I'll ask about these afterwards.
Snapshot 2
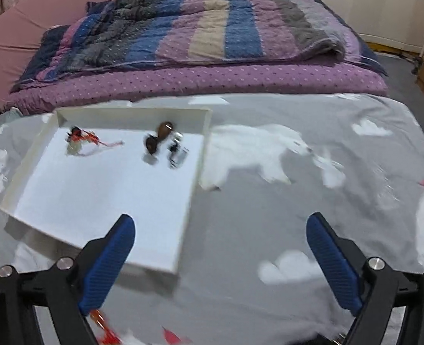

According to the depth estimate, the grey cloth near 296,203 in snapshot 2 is 0.29 m from the camera.
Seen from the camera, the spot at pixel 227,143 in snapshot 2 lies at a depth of 0.35 m.
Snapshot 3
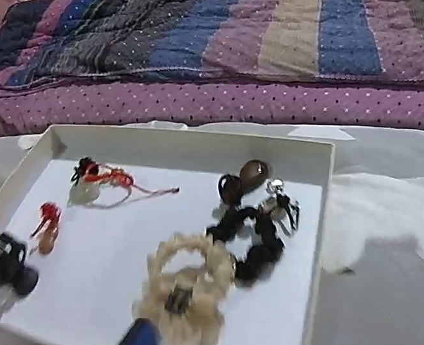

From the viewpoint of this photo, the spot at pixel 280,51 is 1.05 m away.
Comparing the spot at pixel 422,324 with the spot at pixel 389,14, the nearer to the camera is the spot at pixel 422,324.
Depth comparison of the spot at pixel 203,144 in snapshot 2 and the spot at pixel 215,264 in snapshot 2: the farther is the spot at pixel 203,144 in snapshot 2.
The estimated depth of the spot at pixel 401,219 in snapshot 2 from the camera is 0.25 m.
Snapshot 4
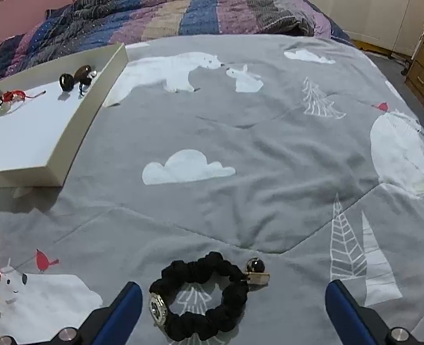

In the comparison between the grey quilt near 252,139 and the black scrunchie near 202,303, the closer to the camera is the black scrunchie.
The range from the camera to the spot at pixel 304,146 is 0.23 m.
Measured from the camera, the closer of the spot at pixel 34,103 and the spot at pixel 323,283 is the spot at pixel 323,283.
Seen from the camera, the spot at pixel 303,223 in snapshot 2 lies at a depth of 0.27 m.
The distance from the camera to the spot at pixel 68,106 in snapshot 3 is 1.14 m.
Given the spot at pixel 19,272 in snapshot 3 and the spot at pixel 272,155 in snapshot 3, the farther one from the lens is the spot at pixel 272,155 in snapshot 3.
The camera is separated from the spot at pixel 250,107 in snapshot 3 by 0.99 m.
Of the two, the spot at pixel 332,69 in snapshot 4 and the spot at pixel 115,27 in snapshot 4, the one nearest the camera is the spot at pixel 332,69 in snapshot 4.
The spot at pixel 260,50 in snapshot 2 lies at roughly 0.88 m from the camera.
